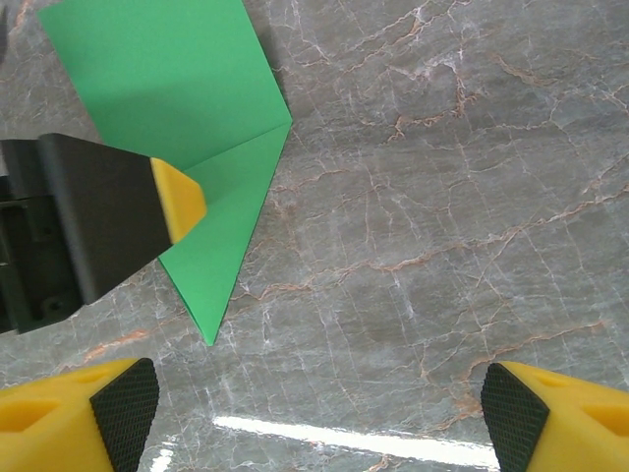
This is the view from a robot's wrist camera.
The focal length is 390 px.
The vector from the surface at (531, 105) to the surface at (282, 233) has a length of 13.7 centimeters.
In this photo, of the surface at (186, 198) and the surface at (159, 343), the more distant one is the surface at (159, 343).
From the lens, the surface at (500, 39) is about 18.2 centimeters away.
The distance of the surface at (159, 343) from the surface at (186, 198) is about 11.1 centimeters.
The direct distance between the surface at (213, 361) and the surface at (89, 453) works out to 15.5 centimeters.
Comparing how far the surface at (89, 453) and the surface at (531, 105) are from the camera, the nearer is the surface at (89, 453).
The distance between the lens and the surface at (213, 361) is 21.9 centimeters.
